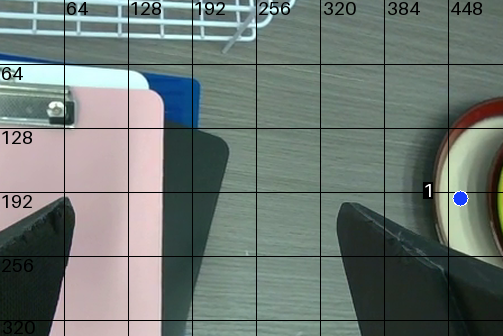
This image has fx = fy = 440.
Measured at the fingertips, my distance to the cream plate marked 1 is thirty centimetres.
